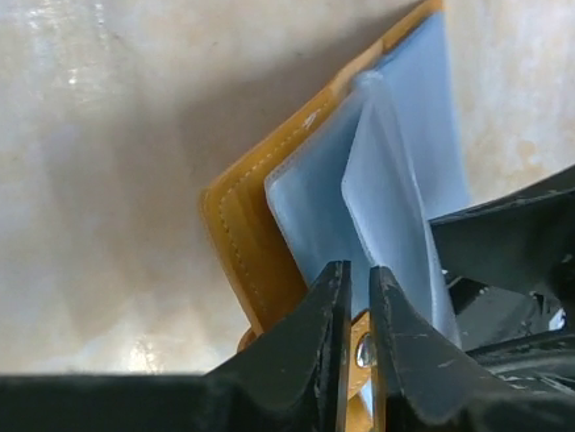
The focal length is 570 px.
[INFO] the point at x=154, y=48 vs the point at x=445, y=33 farther: the point at x=445, y=33
[INFO] deeper object, the point at x=216, y=291 vs the point at x=28, y=328: the point at x=216, y=291
[INFO] range the point at x=479, y=328 to the point at x=445, y=33: 203mm
[INFO] distance camera to the point at x=479, y=328: 351mm
[INFO] depth at the point at x=171, y=294: 179mm
